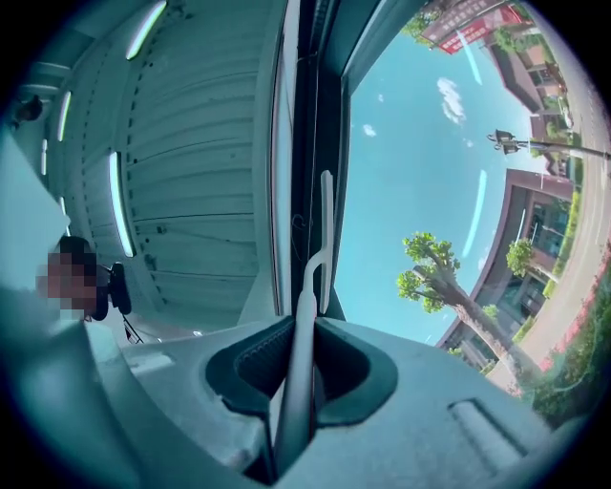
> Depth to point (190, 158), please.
Roughly 103.6 centimetres.
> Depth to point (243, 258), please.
Roughly 145.1 centimetres.
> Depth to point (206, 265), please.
Roughly 146.0 centimetres.
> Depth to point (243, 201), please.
Roughly 124.4 centimetres.
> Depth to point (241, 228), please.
Roughly 133.4 centimetres.
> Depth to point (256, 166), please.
Roughly 104.1 centimetres.
